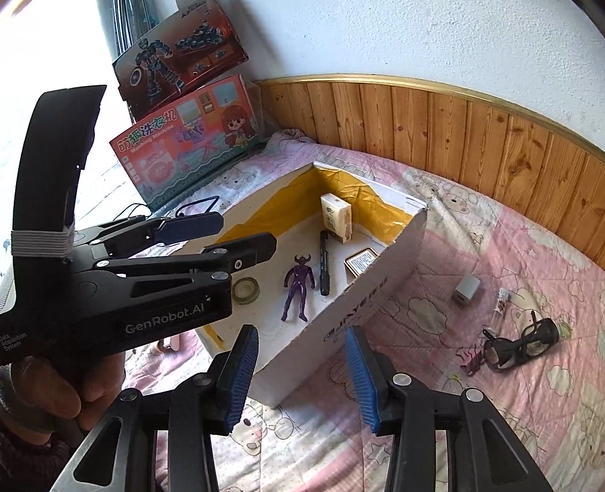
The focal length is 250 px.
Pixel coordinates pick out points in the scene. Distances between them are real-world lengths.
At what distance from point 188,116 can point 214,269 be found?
0.773 metres

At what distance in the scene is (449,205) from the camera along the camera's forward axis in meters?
0.464

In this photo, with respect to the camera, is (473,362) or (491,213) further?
(491,213)

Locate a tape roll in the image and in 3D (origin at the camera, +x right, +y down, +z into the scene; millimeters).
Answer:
(245, 290), at (-93, 72, 400)

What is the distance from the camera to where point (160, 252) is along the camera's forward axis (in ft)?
1.779

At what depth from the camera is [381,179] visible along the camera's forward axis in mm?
554

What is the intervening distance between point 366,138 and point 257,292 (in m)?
0.506

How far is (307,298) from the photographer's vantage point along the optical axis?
1.228ft

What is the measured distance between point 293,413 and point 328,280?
199 millimetres

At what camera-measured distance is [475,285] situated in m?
0.305

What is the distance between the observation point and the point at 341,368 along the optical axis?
28.8 cm

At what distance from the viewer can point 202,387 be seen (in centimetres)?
7.2

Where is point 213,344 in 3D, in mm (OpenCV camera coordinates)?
(-92, 101, 236)

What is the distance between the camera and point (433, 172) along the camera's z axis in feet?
1.782

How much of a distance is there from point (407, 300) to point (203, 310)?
1.035ft

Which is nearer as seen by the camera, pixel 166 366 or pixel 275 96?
pixel 166 366

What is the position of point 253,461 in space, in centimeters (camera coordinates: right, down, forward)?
(-5.8, 25.3, 21.4)

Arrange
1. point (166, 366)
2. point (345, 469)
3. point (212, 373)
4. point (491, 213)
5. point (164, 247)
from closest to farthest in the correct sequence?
point (212, 373) → point (345, 469) → point (166, 366) → point (491, 213) → point (164, 247)
